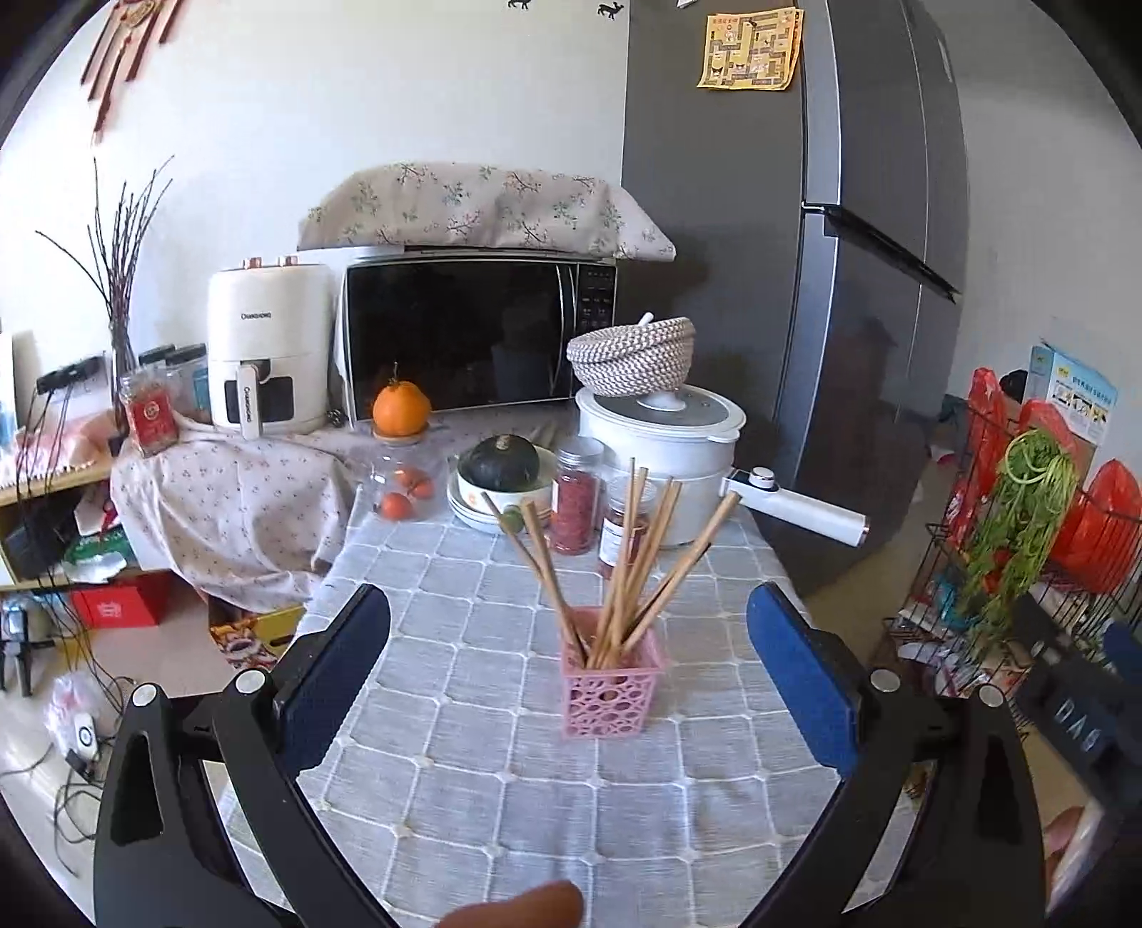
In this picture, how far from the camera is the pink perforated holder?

309 mm

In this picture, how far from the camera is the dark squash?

597 mm

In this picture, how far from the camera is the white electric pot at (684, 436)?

503 mm

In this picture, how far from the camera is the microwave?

660 mm

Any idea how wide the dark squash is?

82 mm

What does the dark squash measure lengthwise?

115 mm

